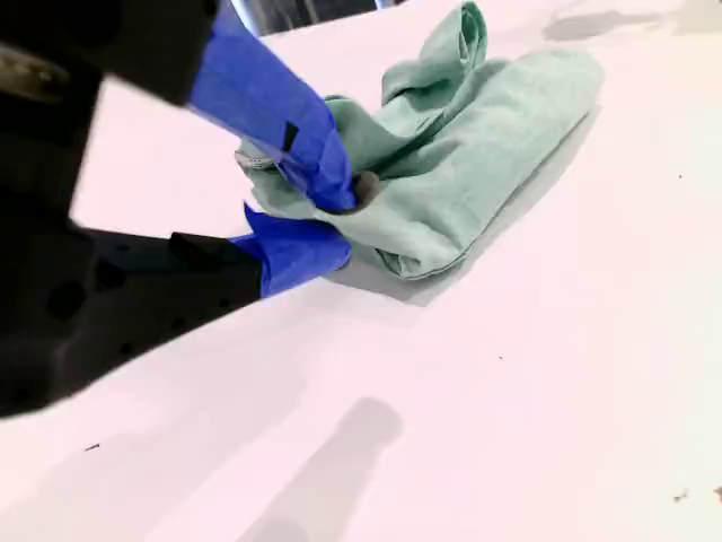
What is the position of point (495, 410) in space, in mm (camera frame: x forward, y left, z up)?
(151, -34, -51)

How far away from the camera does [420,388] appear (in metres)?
0.17

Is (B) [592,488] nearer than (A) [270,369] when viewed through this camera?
Yes

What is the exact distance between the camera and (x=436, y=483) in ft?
0.45

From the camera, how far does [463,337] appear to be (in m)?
0.18

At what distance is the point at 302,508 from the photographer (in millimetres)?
143

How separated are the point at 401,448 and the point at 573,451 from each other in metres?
0.05

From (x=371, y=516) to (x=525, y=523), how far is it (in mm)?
41

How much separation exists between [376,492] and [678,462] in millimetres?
79

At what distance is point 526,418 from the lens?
0.14m

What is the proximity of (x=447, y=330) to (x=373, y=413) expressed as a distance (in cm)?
4.4

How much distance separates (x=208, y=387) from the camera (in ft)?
0.66

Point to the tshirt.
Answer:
[474, 125]

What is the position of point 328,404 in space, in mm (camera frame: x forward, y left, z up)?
(174, 20, -56)

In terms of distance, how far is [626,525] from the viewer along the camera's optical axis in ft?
0.38

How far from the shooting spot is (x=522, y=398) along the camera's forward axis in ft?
0.49

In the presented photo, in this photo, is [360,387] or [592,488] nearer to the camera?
[592,488]
